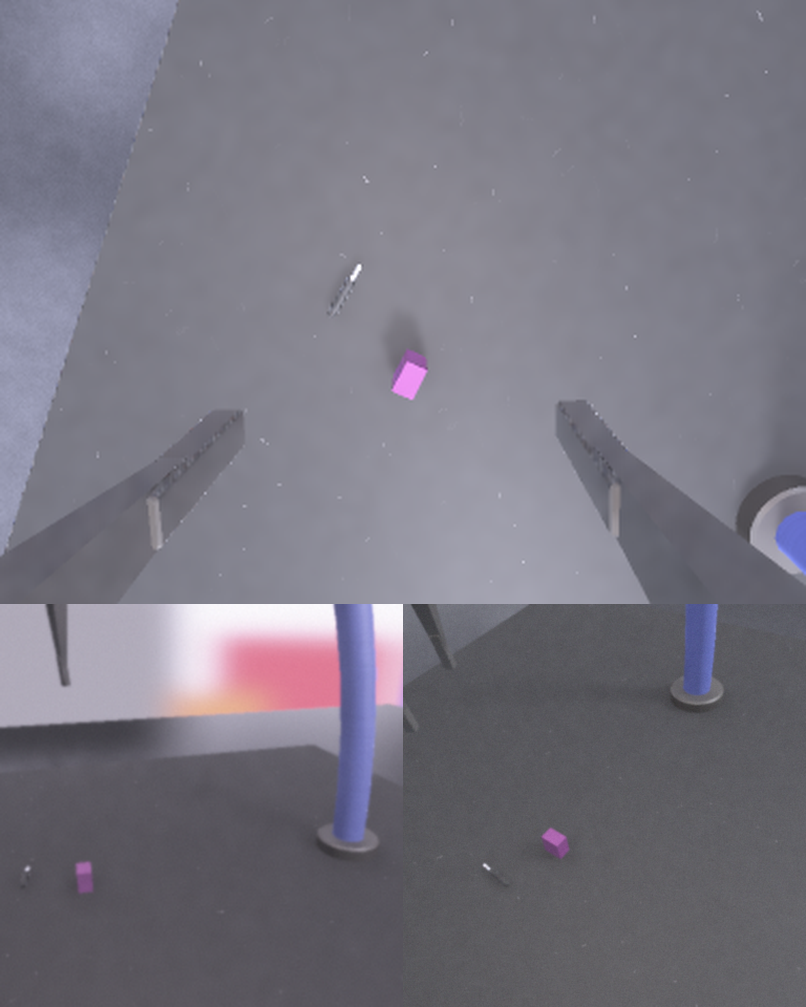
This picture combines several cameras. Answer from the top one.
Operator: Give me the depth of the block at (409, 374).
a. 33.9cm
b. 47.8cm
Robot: a
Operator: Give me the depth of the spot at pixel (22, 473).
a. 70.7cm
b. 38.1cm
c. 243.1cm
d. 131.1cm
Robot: d
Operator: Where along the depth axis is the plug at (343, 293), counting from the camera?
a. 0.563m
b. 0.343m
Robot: b
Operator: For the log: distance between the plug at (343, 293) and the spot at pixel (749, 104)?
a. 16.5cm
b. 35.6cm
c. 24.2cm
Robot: b
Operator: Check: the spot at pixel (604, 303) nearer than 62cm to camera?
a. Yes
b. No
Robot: a
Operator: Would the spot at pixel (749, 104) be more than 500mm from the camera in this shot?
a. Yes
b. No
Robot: b
